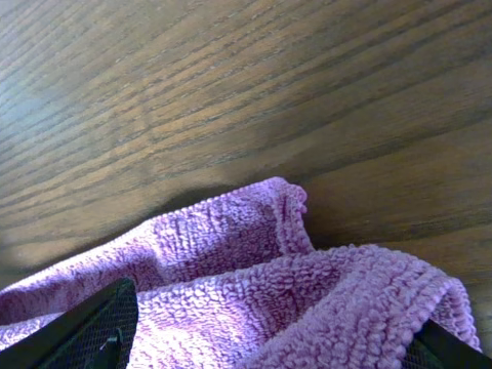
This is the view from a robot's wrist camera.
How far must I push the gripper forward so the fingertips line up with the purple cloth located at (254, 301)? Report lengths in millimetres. Approximately 19 mm.
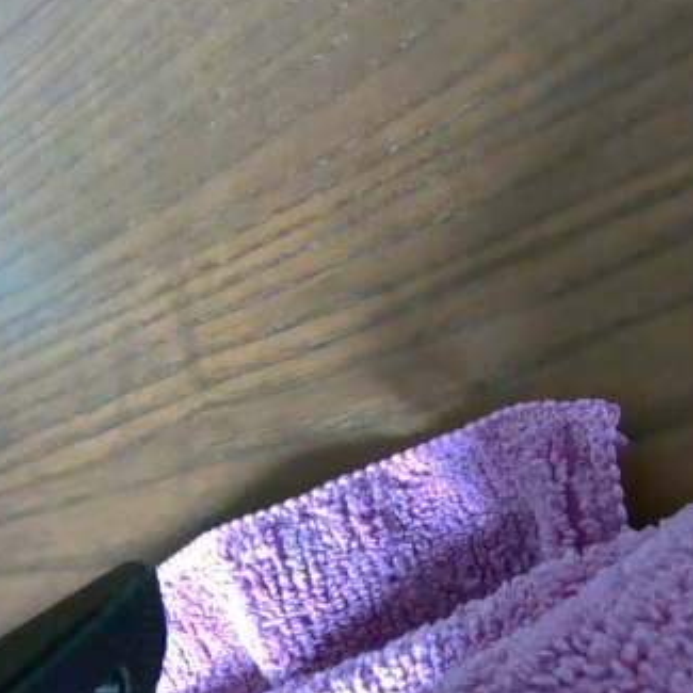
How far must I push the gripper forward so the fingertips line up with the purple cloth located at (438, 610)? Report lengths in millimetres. Approximately 23 mm.
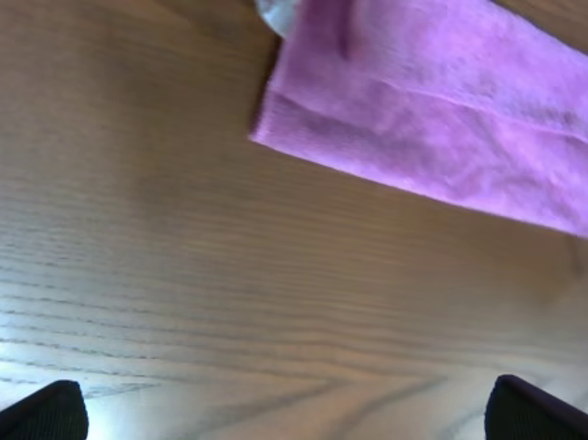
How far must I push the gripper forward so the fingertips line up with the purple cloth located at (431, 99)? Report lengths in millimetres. Approximately 192 mm.
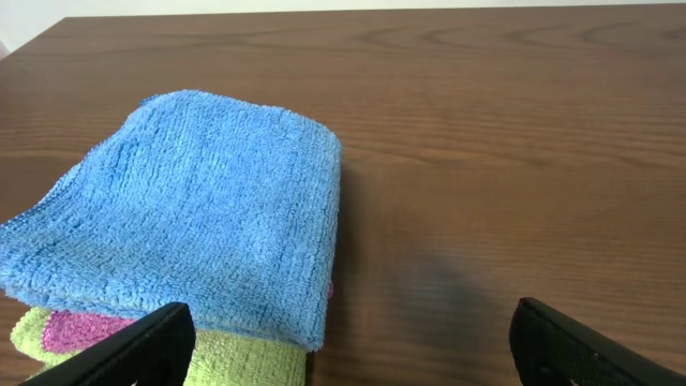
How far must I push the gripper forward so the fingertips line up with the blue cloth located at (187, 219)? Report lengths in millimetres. Approximately 72 mm.
